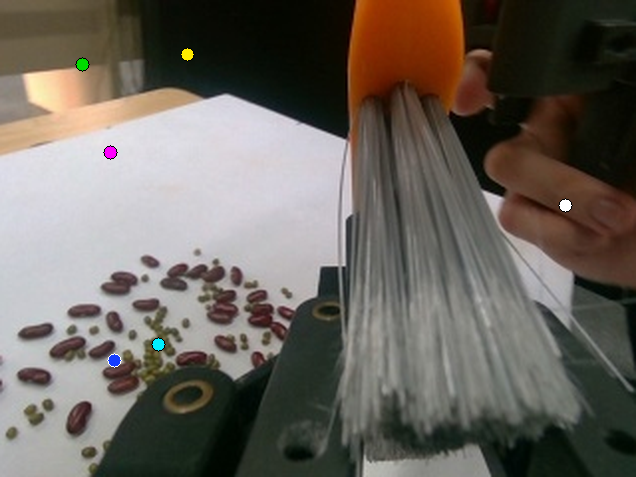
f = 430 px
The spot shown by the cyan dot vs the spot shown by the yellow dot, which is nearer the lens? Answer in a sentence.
The spot shown by the cyan dot is closer to the camera.
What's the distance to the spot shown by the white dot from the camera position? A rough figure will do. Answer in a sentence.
Its depth is about 164 millimetres.
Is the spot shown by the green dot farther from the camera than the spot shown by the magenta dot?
Yep.
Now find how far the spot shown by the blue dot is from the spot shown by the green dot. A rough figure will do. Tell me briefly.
approx 1658 millimetres
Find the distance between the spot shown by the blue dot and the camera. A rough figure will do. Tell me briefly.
About 251 millimetres.
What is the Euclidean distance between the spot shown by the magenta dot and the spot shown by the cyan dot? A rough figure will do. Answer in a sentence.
I get 263 millimetres.
